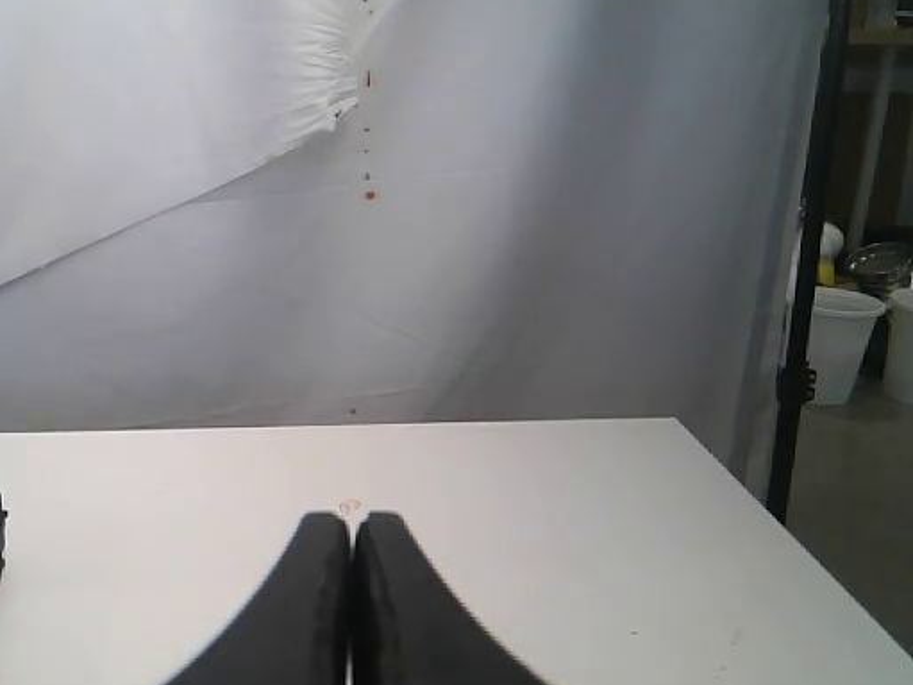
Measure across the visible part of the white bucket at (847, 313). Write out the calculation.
True size: about 35.4 cm
Edge pixels: (837, 403), (851, 291)
Size in the image = sqrt((851 - 837)^2 + (403 - 291)^2) = 113 px
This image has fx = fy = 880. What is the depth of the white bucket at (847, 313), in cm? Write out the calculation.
Depth = focal length * true size / size in the image = 880 * 35.4 / 113 = 275.7 cm
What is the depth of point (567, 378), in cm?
108.8
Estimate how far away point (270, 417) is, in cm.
107.6
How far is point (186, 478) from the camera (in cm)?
65.1
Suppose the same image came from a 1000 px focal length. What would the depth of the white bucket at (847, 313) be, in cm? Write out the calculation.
Depth = focal length * true size / size in the image = 1000 * 35.4 / 113 = 313.3 cm
